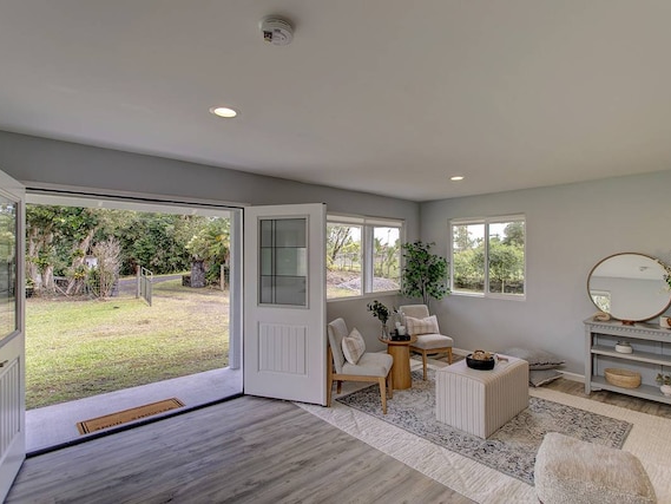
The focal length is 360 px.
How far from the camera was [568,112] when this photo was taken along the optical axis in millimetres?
2211

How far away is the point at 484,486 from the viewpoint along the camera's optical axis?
2.34 m

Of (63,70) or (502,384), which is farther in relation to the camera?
(502,384)

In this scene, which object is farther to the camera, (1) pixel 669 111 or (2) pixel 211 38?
(1) pixel 669 111

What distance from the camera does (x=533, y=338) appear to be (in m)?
4.73

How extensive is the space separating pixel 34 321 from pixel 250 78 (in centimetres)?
714

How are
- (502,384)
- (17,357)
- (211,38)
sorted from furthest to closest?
(502,384) > (17,357) > (211,38)

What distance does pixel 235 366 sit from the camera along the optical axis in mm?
4817

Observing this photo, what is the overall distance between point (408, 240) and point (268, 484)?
4.27 meters

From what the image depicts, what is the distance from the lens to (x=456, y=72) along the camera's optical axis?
1.74 metres

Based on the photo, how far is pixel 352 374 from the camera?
3618 mm

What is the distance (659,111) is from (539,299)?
3.03m

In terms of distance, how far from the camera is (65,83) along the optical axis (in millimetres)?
1945

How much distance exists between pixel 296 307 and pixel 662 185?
13.7 ft

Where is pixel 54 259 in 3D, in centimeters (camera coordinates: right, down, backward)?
(-593, 15, -777)

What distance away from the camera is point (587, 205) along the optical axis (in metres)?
4.27

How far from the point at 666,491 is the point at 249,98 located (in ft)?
12.0

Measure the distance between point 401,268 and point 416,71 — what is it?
4.30m

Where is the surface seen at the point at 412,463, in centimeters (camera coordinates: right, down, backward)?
(57, 157, -264)

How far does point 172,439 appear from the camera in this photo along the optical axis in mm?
3048

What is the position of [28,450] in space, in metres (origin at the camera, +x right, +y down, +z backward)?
(-2.36, 1.53, -2.84)

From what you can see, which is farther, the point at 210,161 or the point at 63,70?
the point at 210,161

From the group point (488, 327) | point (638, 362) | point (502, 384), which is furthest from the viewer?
point (488, 327)
